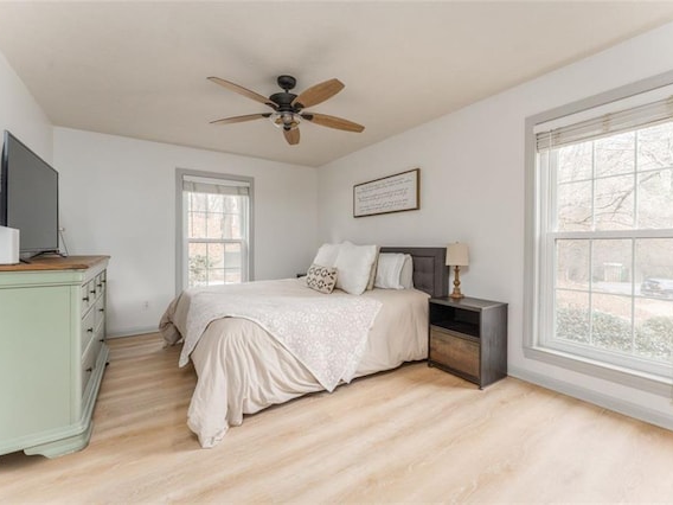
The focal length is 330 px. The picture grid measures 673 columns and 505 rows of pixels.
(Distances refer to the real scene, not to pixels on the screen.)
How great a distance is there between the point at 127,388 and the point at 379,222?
3.07m

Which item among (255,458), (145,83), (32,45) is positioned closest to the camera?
(255,458)

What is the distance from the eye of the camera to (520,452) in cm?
173

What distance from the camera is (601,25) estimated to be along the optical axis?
189 cm

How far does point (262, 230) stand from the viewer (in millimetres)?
4978

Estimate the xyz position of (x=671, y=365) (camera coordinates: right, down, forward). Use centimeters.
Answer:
(204, 69, 194)

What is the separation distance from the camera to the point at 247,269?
16.0ft

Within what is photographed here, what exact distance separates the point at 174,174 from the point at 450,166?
3.40 metres

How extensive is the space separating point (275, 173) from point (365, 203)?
5.21ft

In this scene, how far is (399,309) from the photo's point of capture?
2916mm

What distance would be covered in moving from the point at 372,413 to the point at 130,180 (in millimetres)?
3856

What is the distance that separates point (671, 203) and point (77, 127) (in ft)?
17.4

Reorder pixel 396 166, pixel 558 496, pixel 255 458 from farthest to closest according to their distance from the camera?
pixel 396 166 → pixel 255 458 → pixel 558 496

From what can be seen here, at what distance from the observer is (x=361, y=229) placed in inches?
179

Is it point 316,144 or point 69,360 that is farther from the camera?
point 316,144

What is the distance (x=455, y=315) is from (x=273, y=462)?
2.14m

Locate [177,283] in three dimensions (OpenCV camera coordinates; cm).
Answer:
(-206, 41, 435)

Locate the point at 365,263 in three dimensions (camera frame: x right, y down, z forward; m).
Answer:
(0.29, 0.11, 3.26)

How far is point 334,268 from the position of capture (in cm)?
341

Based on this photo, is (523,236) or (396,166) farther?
(396,166)

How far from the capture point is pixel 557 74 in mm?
2401

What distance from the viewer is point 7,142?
5.95ft
